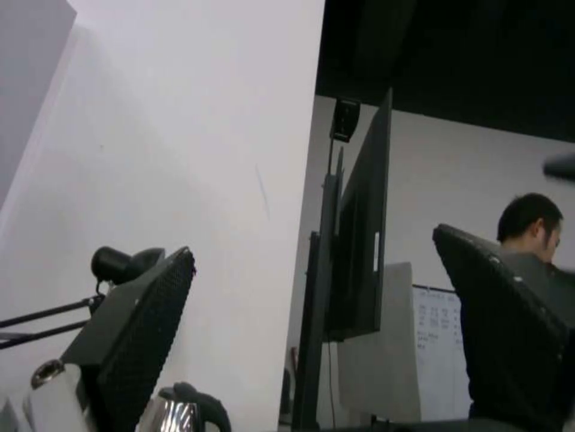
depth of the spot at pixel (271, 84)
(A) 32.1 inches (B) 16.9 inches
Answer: (A)
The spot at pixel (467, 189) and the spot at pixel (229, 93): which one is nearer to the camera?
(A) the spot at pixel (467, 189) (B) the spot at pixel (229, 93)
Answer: (B)
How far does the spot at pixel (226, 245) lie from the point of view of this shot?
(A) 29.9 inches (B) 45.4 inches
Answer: (A)
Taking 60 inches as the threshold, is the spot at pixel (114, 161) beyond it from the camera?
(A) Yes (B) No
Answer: (B)
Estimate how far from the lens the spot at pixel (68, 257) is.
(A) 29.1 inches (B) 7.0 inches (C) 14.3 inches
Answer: (A)
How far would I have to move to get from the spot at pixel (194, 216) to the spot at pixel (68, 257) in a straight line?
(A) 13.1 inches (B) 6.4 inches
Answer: (A)
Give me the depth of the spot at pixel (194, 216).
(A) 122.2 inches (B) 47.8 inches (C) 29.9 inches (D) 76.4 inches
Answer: (C)
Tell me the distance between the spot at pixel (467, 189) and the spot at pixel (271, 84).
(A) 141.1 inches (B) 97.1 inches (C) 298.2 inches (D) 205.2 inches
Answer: (B)
